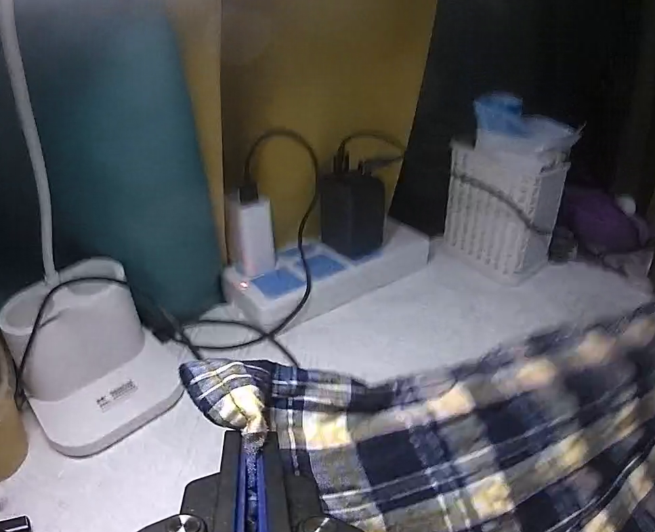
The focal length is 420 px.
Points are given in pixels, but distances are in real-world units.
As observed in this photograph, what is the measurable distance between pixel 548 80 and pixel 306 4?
0.437 m

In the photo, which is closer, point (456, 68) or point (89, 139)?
point (89, 139)

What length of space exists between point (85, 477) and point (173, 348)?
124mm

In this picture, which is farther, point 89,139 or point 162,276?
point 162,276

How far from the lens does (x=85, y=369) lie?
0.227 m

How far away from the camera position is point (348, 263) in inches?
14.05

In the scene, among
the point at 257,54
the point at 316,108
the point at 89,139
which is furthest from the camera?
the point at 316,108

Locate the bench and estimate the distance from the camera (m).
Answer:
[389,324], 0.330 m

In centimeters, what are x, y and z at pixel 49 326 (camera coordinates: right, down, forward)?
(-16.3, 3.1, 20.4)

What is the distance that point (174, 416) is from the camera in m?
0.240

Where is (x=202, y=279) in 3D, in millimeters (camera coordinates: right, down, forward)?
(-95, 9, 311)

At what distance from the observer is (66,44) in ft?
0.476

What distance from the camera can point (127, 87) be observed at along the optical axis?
176mm

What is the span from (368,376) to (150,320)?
16.6 centimetres

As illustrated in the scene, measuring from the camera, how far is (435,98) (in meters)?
0.368

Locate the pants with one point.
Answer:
(559, 487)

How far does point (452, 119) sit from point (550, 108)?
29.7 centimetres

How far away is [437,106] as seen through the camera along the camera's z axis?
14.56 inches

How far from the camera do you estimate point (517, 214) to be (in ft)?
1.175
